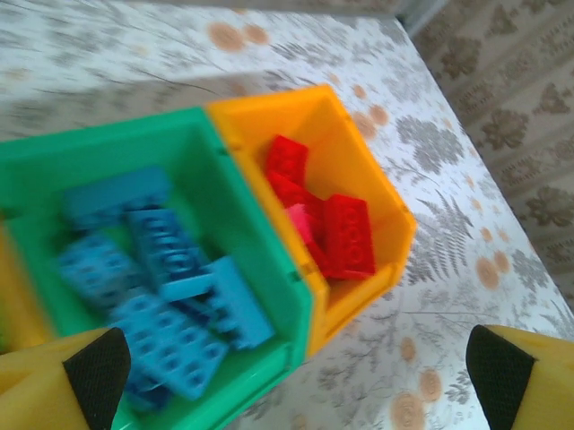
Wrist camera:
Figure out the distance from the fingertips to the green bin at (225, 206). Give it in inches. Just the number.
5.7
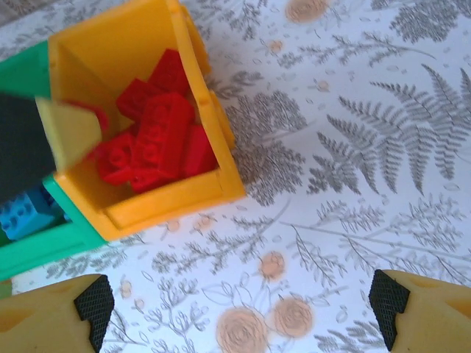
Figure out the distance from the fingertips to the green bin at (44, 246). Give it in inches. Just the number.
8.5
